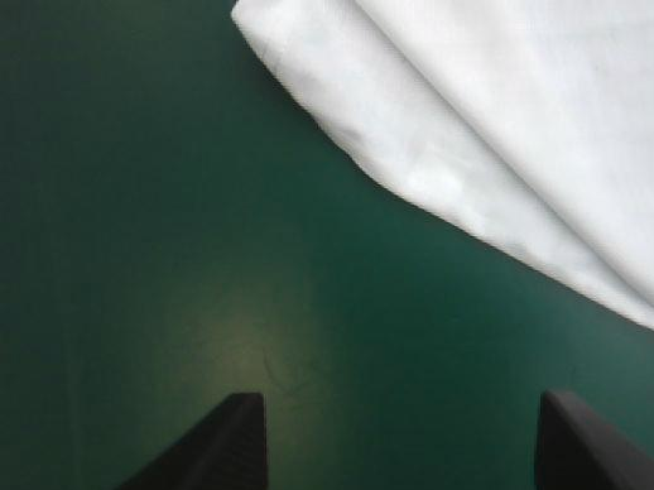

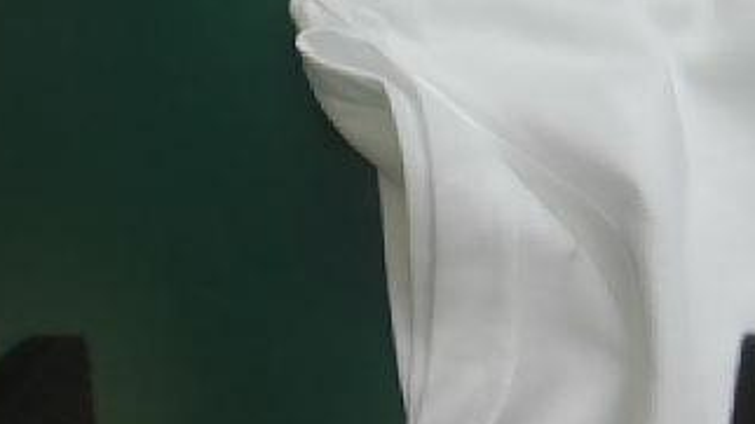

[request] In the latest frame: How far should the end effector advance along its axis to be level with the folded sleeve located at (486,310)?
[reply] roughly 15.8 cm
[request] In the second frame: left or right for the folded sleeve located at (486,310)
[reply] right
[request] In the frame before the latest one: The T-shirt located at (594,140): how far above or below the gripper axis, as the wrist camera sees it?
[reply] 3.5 cm up
